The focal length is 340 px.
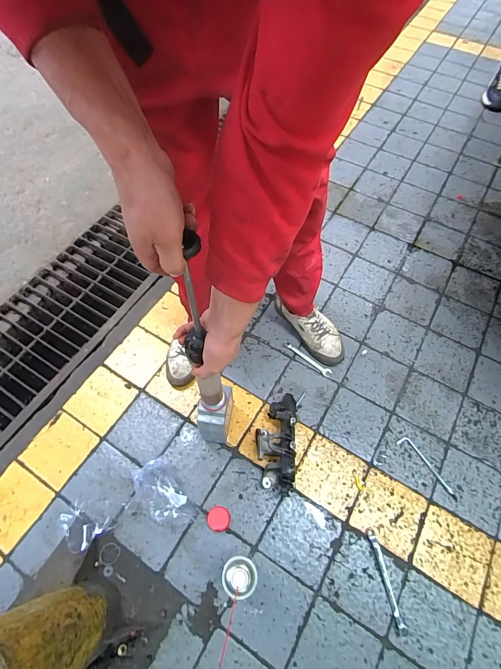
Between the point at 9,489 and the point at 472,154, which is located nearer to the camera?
the point at 9,489

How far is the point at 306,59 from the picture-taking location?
8.35 inches

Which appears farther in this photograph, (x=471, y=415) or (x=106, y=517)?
(x=471, y=415)

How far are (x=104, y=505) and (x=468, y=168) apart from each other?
1.813 metres

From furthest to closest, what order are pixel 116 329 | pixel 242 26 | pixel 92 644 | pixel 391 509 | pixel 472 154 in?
pixel 472 154, pixel 116 329, pixel 391 509, pixel 92 644, pixel 242 26

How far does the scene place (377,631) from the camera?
69.7cm

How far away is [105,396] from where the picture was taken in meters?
0.939

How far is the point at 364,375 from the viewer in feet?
3.217

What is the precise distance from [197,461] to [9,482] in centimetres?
45.6

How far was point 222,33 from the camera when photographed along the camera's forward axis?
447mm

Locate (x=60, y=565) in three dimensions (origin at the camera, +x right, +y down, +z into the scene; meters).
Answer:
(-0.421, 0.510, 0.749)

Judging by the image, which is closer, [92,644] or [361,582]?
[92,644]

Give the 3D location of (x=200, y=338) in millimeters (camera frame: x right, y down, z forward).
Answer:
(-77, 6, 526)

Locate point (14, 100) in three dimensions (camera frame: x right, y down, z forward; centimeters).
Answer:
(-116.4, -115.3, 167.1)

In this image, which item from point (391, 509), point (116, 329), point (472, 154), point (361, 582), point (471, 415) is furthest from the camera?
point (472, 154)

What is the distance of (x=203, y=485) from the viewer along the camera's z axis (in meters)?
0.831

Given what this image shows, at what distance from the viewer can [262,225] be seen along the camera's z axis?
340mm

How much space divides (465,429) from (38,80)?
2426 mm

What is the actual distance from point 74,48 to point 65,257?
3.669 feet

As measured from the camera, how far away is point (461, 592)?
0.731 metres

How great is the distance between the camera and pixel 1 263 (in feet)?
3.968

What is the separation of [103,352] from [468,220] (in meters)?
1.371

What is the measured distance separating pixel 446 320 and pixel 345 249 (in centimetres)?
41.0
